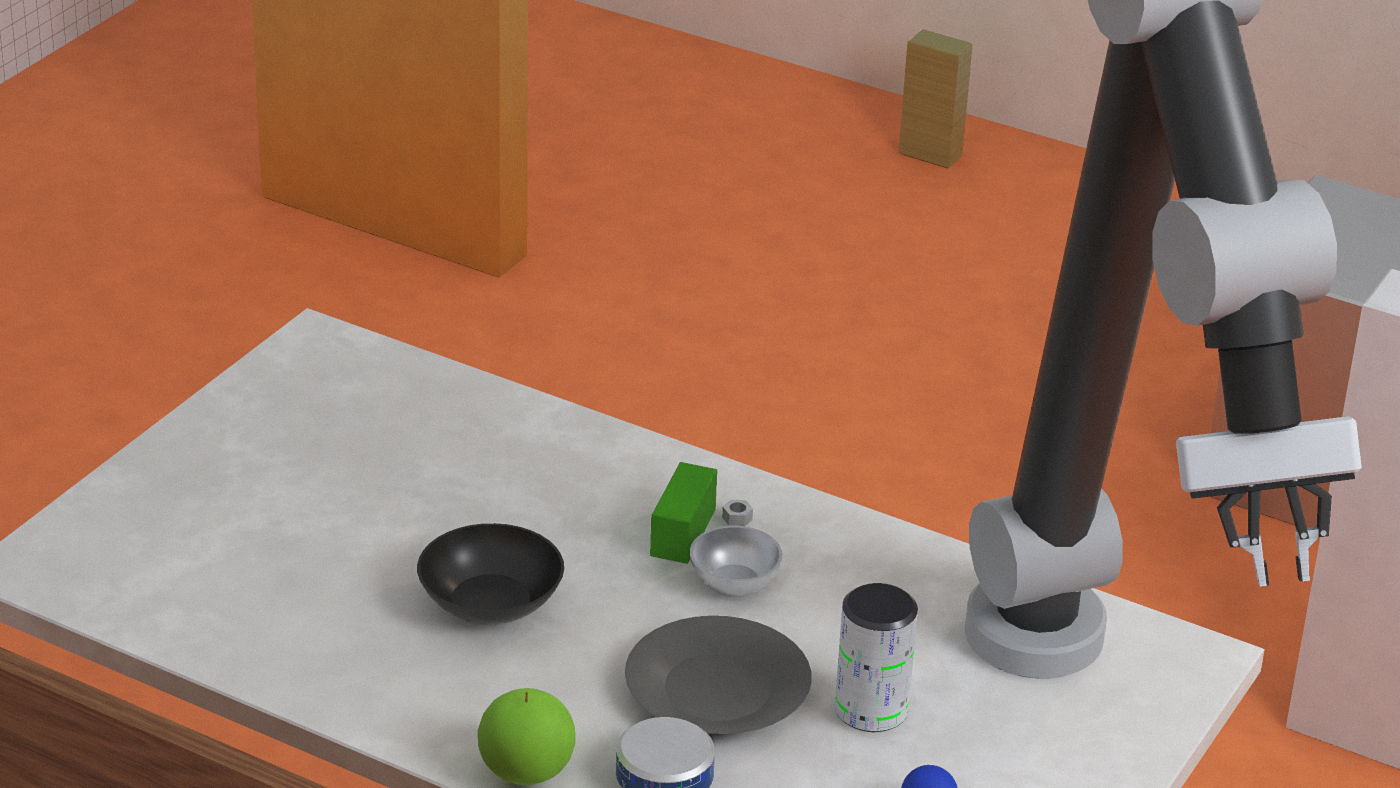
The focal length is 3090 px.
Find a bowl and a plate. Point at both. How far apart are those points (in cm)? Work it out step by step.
Bowl: at (490, 572), depth: about 290.7 cm
Plate: at (718, 673), depth: about 279.7 cm
Gap in the image plane: about 23.0 cm
Depth gap = 290.7 - 279.7 = 11.0 cm
Straight-line distance = sqrt(gap in the image plane^2 + depth gap^2) = sqrt(23.0^2 + 11.0^2) = 25.5 cm
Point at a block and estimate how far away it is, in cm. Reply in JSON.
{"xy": [683, 512], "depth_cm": 292.2}
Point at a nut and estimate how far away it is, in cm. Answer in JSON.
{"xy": [737, 512], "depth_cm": 298.7}
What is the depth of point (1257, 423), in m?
2.370
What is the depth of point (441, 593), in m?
2.868
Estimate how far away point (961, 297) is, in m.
4.965
